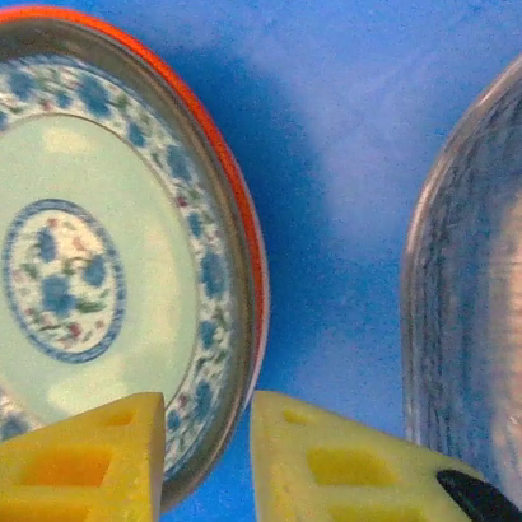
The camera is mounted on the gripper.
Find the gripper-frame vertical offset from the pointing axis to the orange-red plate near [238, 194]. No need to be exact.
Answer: up by 3 cm
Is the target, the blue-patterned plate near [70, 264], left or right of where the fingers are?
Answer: left
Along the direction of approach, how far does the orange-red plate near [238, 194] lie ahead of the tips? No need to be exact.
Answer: ~4 cm
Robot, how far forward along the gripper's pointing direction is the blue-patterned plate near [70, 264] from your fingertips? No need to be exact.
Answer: ~7 cm
